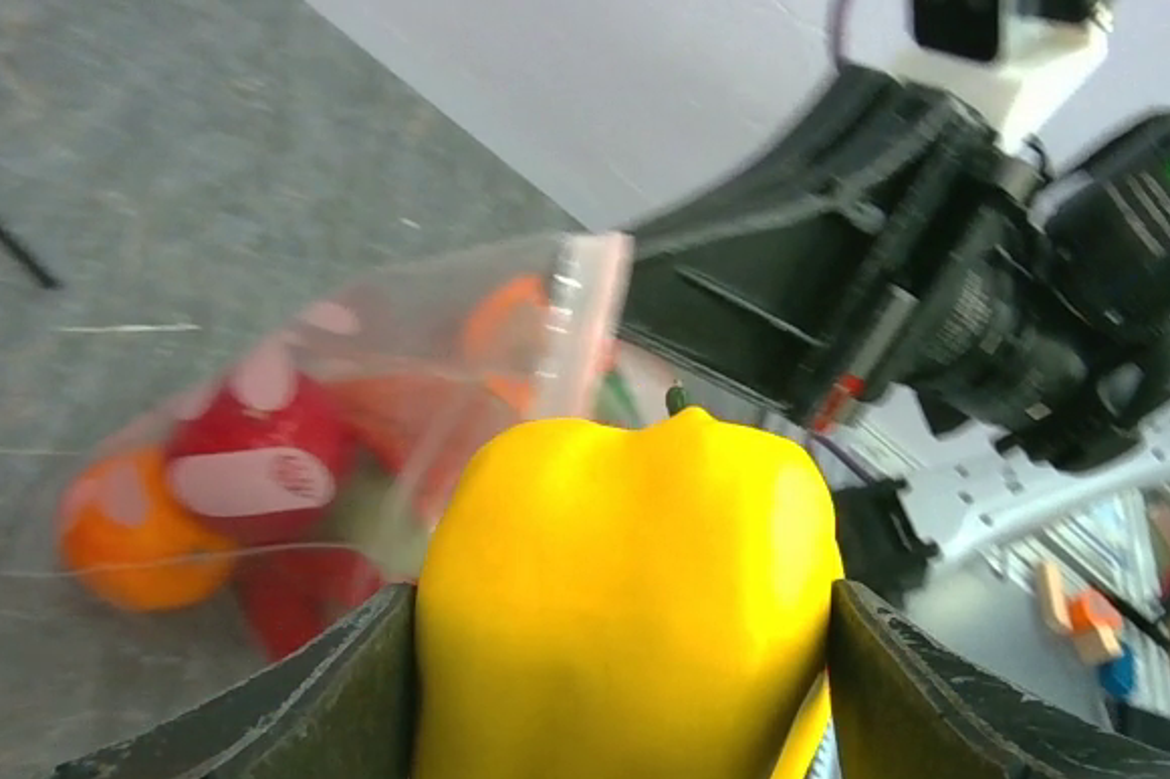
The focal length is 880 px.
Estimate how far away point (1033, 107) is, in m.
0.256
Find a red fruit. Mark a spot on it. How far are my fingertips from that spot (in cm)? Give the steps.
Where the fingertips would meet: pixel (623, 596), depth ≈ 14.9 cm
Red fruit: pixel (261, 438), depth ≈ 31.1 cm
Ahead = object depth - fingertip depth = 31.1 - 14.9 = 16.2 cm
Right of the fingertips ≈ -13.2 cm
Down from the fingertips ≈ -3.6 cm
Distance = √(ahead² + right² + down²) = √(16.2² + (-13.2)² + (-3.6)²) = 21.2 cm
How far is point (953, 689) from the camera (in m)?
0.094
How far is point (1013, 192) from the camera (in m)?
0.244
